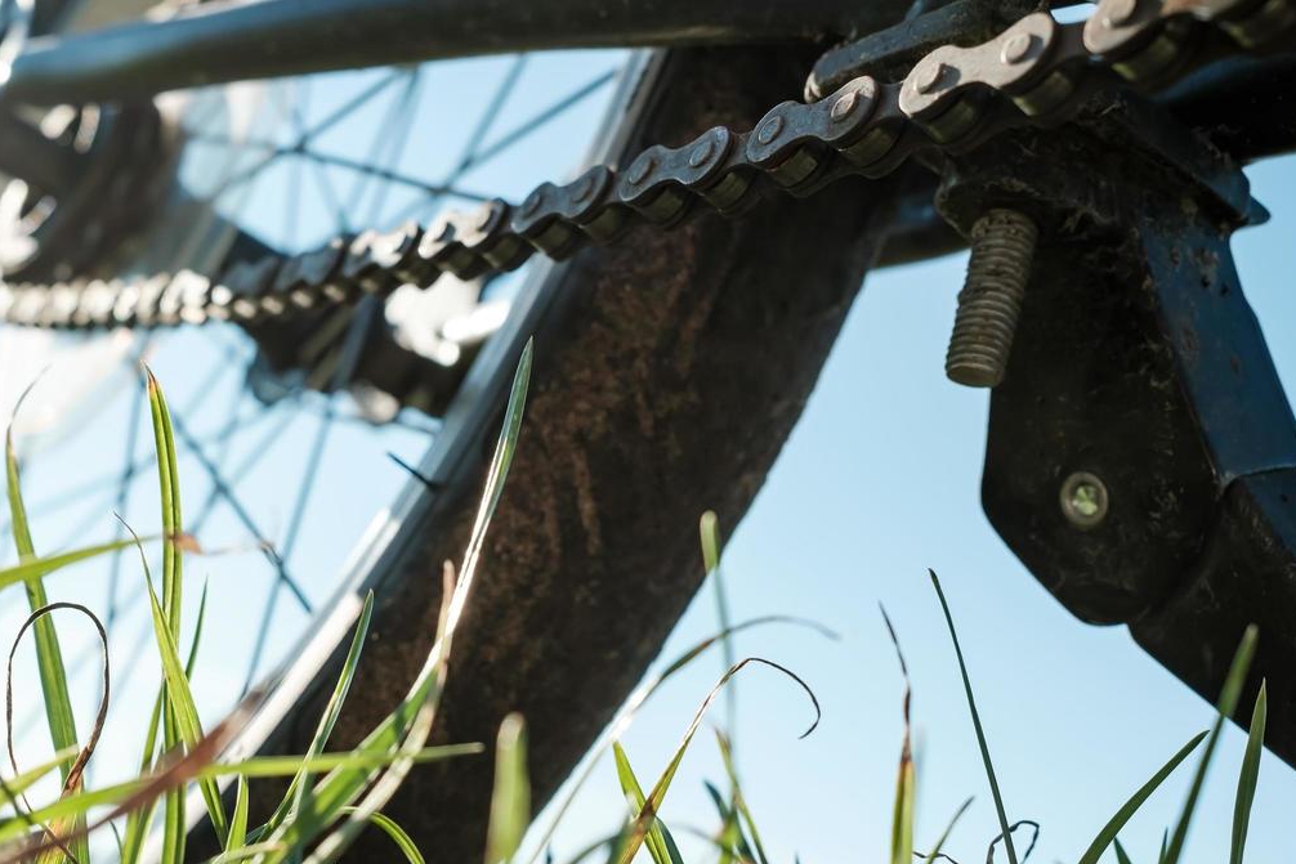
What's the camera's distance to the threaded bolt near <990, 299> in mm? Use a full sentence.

The image puts the threaded bolt near <990, 299> at a depth of 296 mm.

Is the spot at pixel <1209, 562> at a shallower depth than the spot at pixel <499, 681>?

Yes.

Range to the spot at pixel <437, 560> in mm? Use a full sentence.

From the viewpoint of this photo, the spot at pixel <437, 560> is 358 mm away.

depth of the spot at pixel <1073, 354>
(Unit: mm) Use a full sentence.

As far as I can tell, the spot at pixel <1073, 354> is 319 mm from the camera.

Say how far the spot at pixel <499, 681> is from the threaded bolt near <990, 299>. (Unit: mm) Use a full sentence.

The vector from the spot at pixel <499, 681> to the threaded bolt near <990, 299> has a length of 105 mm.

